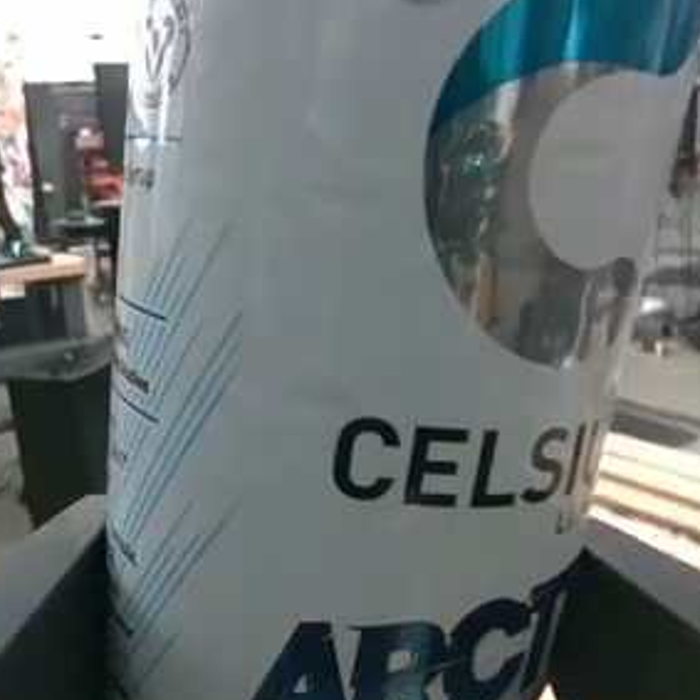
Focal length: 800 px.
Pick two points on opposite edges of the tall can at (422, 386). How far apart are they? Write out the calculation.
Physical size ≈ 4.7 cm
Edge pixels: (116, 366), (610, 399)
Size in the image = √((610 - 116)² + (399 - 366)²) = 495 px
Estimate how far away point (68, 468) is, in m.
2.388
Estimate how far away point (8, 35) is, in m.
4.542
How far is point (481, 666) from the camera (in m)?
0.076
